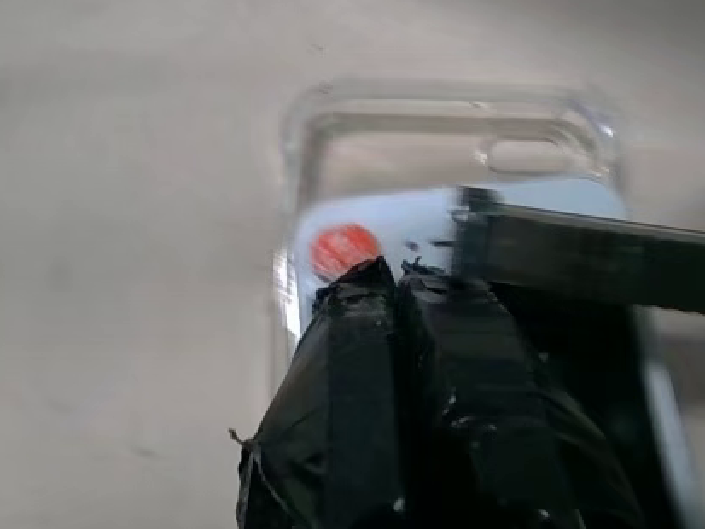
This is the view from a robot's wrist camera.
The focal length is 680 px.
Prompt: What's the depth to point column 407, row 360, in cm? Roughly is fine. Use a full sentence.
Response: The distance from the camera to point column 407, row 360 is 7 cm.

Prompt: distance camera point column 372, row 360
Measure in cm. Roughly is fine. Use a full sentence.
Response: Point column 372, row 360 appears at a camera distance of 7 cm.

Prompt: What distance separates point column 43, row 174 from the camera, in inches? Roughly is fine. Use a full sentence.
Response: From the viewpoint of this photo, point column 43, row 174 is 5 in away.

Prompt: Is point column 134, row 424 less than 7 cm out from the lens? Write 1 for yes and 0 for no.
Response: 0

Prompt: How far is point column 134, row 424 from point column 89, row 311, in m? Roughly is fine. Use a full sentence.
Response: The direct distance between point column 134, row 424 and point column 89, row 311 works out to 0.02 m.

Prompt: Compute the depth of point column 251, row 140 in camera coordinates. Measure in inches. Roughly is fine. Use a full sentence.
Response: In camera coordinates, point column 251, row 140 has a depth of 5 in.

